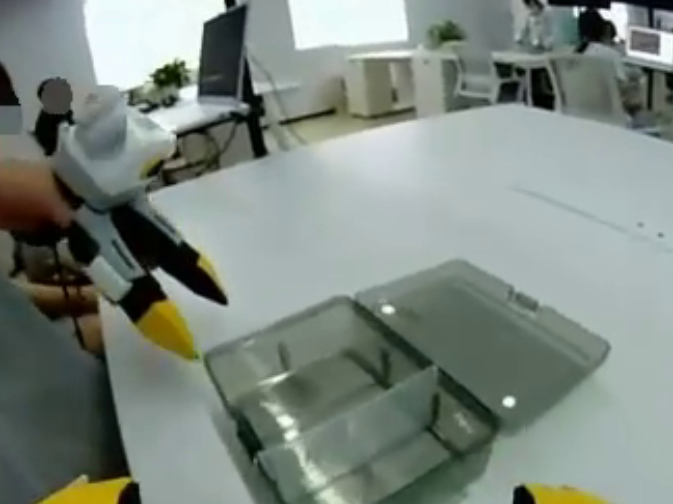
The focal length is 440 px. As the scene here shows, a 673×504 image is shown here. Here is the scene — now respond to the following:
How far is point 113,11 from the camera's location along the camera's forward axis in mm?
3914

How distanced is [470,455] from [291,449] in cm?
9.1

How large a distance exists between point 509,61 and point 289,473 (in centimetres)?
363.3

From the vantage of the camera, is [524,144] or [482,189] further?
[524,144]

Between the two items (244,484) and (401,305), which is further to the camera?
(401,305)

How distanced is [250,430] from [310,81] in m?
5.395

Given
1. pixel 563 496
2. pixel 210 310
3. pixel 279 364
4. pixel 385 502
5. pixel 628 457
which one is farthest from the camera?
pixel 210 310

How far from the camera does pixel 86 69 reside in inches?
158.49

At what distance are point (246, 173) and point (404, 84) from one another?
14.753ft

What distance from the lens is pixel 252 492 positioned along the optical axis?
0.754ft

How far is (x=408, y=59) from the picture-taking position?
4.303 metres

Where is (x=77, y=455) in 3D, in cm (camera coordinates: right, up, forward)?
(-18.1, -13.8, 24.3)

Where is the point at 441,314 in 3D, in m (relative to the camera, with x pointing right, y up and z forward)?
(0.080, -0.046, 0.325)

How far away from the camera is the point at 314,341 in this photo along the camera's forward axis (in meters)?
0.321

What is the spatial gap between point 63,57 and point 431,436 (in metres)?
5.300

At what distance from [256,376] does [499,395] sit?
6.73 inches

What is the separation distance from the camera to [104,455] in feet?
0.883

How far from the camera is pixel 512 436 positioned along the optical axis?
24.2 centimetres

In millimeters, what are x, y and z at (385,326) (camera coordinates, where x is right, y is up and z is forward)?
(33, -50, 292)

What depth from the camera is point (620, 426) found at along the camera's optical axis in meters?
0.229

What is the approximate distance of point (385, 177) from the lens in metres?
0.699

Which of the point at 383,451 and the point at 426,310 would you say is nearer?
the point at 383,451

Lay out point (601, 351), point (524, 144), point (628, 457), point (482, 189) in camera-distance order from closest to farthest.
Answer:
point (628, 457) < point (601, 351) < point (482, 189) < point (524, 144)
